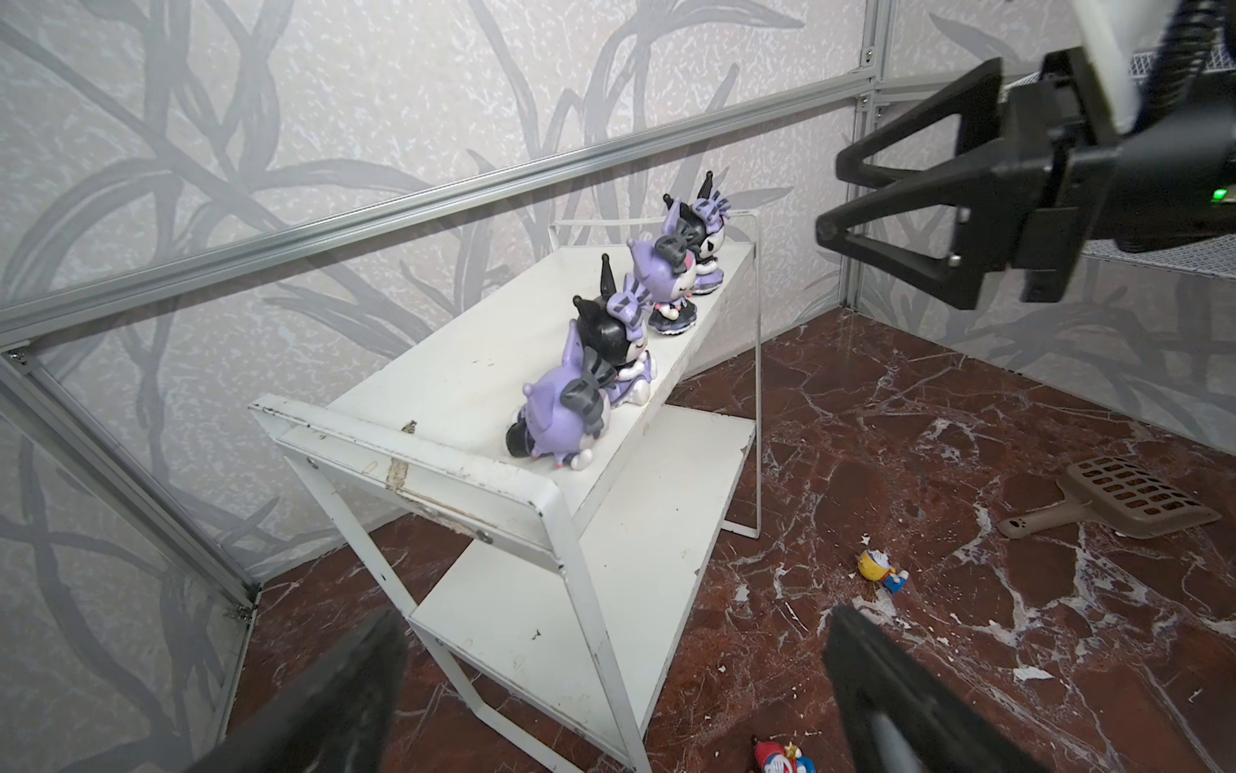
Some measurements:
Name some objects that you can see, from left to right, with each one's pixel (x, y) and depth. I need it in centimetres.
- purple cartoon figurine: [564, 413], 16.0 cm
- purple cartoon figurine: [612, 324], 18.6 cm
- purple cartoon figurine: [665, 266], 22.5 cm
- purple cartoon figurine: [702, 222], 24.2 cm
- yellow and blue figurine: [875, 566], 44.6 cm

